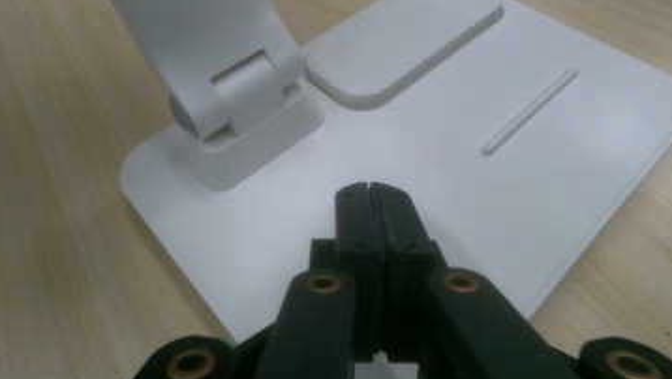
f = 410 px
> Give me the depth of the surface at (355, 121).
A. 0.372 m
B. 0.145 m
C. 0.596 m
D. 0.232 m
B
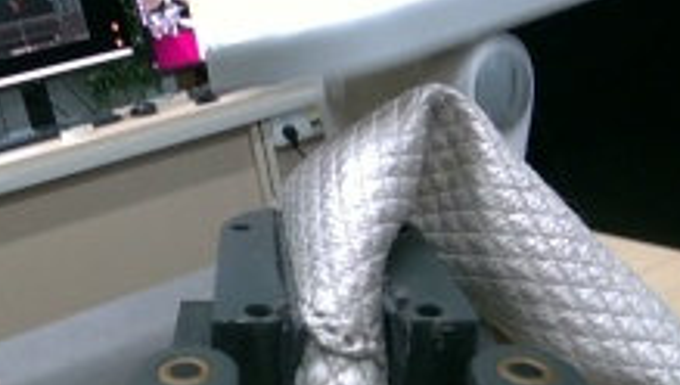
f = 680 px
> Give me the depth of the surface at (135, 277).
A. 11.181 m
B. 3.214 m
C. 1.723 m
D. 5.994 m
C
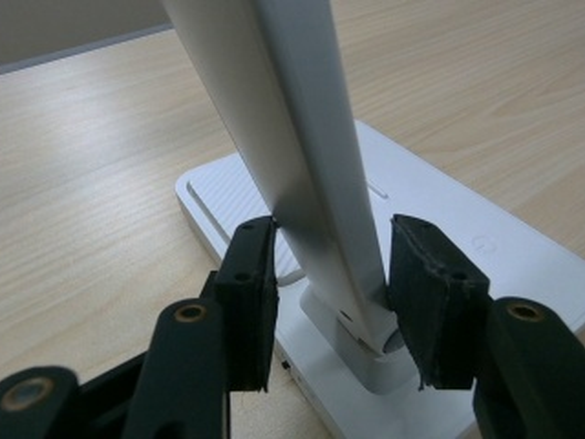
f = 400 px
> Give me the depth of the surface at (415, 194).
A. 0.420 m
B. 0.920 m
C. 2.016 m
D. 0.192 m
D
